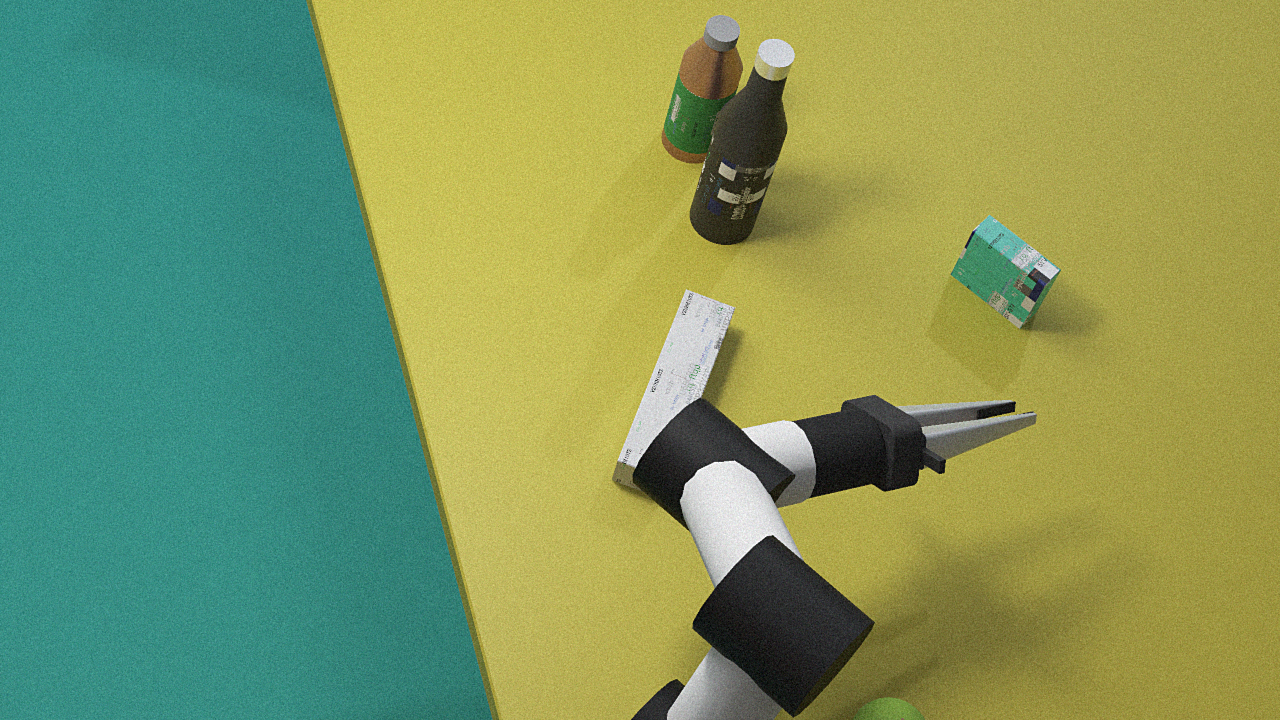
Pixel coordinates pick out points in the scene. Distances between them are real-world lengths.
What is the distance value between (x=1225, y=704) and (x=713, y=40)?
2.302 feet

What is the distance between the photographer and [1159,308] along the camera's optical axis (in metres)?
1.91

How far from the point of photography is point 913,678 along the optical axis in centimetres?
166.9

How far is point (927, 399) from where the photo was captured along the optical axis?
1.81m

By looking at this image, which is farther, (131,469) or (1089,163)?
(131,469)

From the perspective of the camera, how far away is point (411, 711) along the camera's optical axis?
8.280ft

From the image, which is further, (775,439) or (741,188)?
(741,188)

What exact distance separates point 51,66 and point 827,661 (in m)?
1.98

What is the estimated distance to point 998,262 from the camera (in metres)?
1.83

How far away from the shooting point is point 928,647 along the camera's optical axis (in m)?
1.69

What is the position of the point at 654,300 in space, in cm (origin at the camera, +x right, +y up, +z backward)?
(1.3, 5.2, -182.2)

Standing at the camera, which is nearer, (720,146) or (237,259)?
(720,146)

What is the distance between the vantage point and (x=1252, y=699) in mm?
1708

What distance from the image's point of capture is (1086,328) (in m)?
1.88

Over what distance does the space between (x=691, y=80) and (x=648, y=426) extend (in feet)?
1.05

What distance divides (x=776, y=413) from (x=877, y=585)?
0.18 meters

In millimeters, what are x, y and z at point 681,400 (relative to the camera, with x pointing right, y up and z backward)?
(35, -34, -1732)
